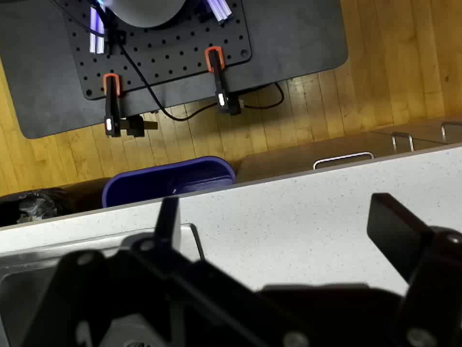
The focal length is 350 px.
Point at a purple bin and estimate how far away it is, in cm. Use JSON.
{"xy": [143, 187], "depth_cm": 109.3}
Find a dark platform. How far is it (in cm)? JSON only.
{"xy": [306, 52], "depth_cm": 56.8}
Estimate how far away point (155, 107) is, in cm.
62.0
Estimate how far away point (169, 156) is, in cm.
146.4
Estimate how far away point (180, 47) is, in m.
0.588
